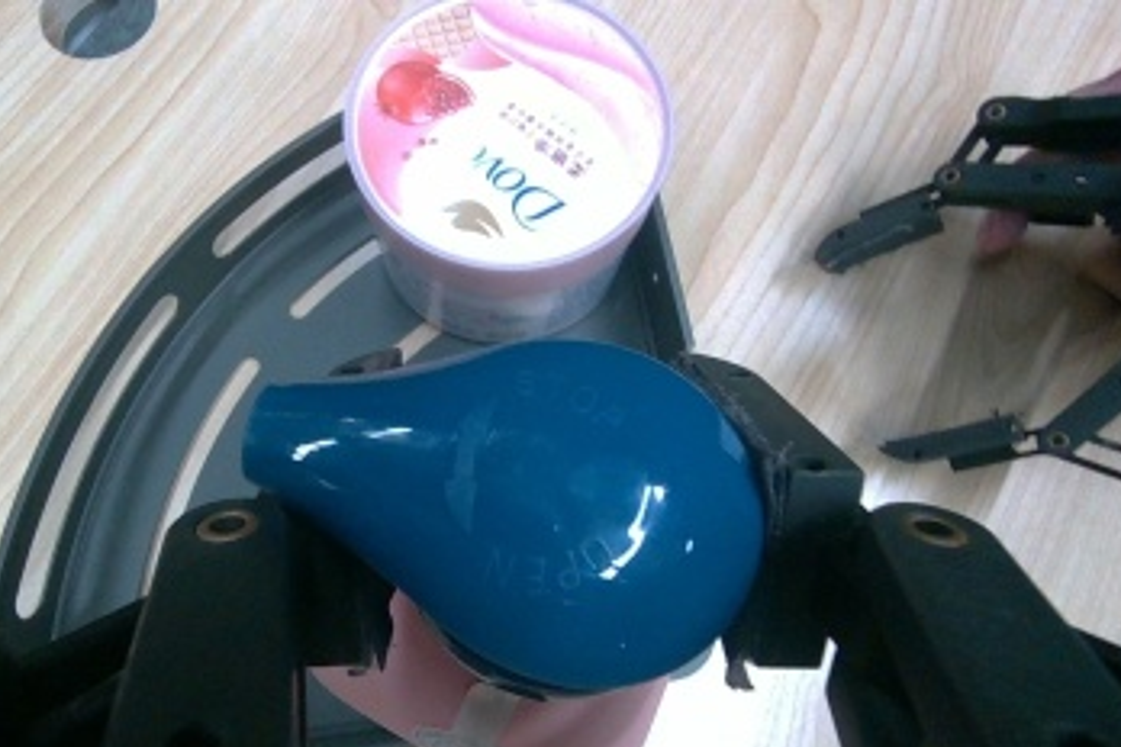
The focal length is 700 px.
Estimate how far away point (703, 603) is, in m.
0.074
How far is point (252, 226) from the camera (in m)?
0.268
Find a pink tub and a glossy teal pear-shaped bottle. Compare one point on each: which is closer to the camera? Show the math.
Pink tub: pixel (510, 146), depth ~ 20.1 cm
Glossy teal pear-shaped bottle: pixel (523, 497), depth ~ 7.3 cm
Depths: 7.3 < 20.1
Answer: glossy teal pear-shaped bottle
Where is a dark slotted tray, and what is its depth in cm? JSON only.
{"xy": [136, 436], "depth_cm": 25.0}
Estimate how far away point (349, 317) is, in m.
0.263
